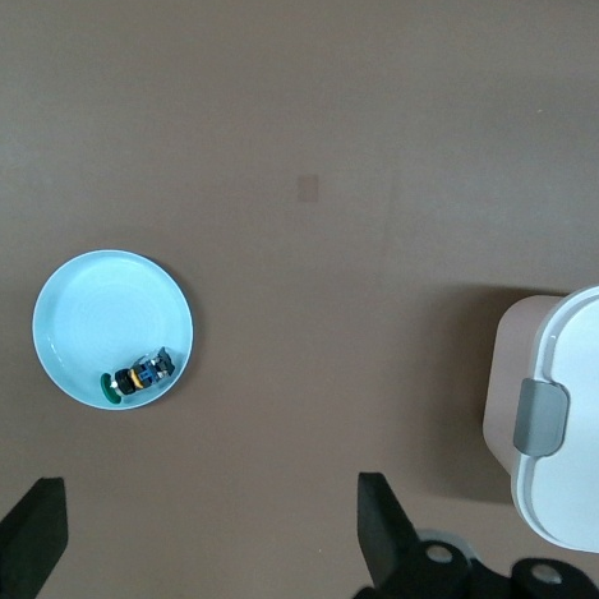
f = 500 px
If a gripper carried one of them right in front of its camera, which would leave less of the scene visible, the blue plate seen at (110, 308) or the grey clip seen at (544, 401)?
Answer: the blue plate
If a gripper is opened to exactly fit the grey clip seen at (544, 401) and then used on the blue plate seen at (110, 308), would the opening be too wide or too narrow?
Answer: too narrow
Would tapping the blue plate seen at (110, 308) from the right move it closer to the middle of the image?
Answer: no
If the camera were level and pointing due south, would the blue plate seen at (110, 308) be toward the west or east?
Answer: east
